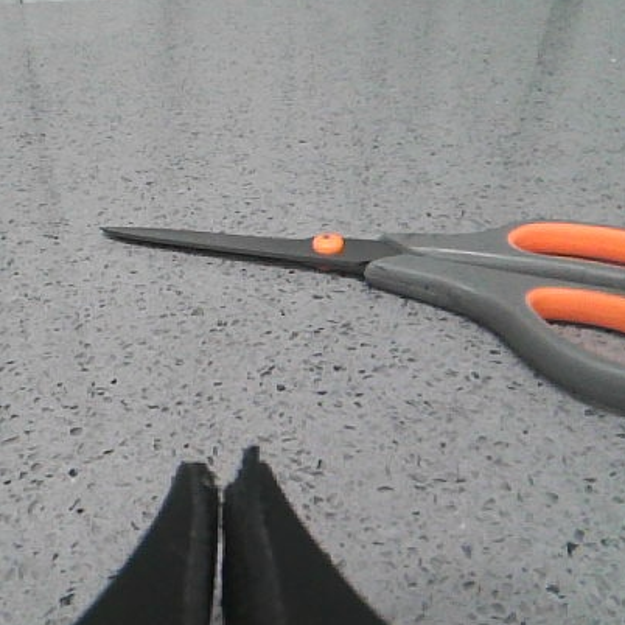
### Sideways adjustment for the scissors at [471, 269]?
Right 0.076 m

